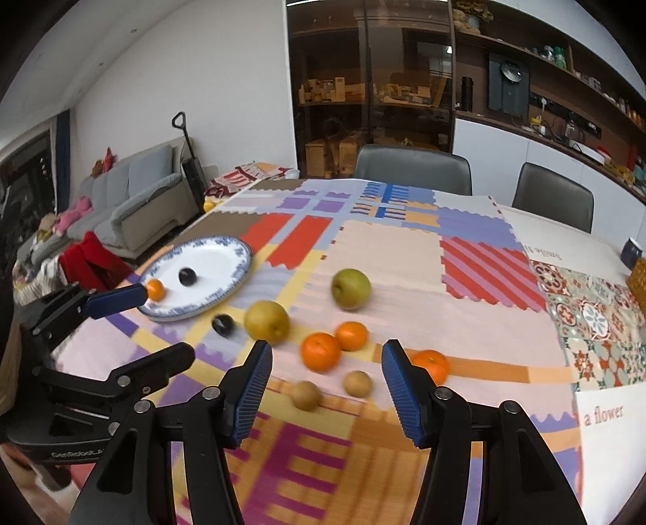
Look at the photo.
### Check: the point at (388, 337) nearer than 50 cm to camera? True or false?
True.

### Which would the camera see as farther away: the point at (253, 270) or the point at (122, 194)? Reply in plain English.
I'd go with the point at (122, 194).

### How far from the point at (305, 164) is the point at (253, 270), in centimeters? A rough figure will do. Reply in plain English.
~121 cm

### nearer the camera? the point at (371, 451) or the point at (305, 164)
Reply in plain English.
The point at (371, 451) is closer.

### What's the camera's distance to the point at (405, 335), in centimeters? A rough figure will do. Reply in plain English.
Close to 27 cm.

